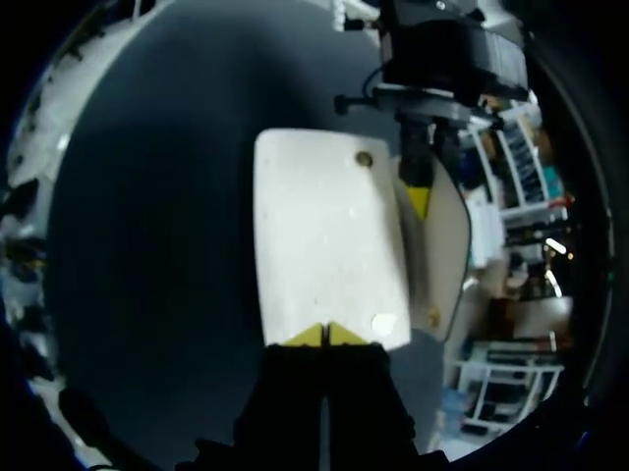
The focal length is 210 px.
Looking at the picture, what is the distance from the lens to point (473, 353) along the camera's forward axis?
2400 mm

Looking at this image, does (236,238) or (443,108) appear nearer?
(443,108)

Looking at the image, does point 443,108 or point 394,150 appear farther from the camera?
point 394,150

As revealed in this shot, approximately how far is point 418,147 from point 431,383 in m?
0.528

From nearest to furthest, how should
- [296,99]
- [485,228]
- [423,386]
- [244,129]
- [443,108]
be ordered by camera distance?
[443,108] < [244,129] < [296,99] < [423,386] < [485,228]

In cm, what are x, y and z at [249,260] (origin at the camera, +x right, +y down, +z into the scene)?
(-7.4, 1.6, 19.5)

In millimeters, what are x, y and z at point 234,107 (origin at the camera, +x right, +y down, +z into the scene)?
(-111, -168, 199)

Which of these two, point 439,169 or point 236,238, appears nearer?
point 439,169

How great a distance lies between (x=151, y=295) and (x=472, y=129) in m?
3.297

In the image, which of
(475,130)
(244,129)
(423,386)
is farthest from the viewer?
(475,130)

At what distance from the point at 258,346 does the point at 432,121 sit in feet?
0.837

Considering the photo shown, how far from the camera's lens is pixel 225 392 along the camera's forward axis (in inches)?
6.08

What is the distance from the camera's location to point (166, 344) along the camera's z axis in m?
0.133

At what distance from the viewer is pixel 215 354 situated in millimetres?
159

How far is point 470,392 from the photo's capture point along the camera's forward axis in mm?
2278

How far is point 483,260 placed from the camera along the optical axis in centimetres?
131.7

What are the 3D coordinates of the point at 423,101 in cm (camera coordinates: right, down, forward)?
(6.6, -9.7, 10.6)

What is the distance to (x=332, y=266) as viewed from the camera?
0.173 m

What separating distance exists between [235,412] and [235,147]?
289 mm

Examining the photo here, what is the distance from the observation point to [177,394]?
12.4cm

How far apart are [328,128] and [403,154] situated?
6.97 inches

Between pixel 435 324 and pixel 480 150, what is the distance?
2952 mm

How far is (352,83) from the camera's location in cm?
34.5
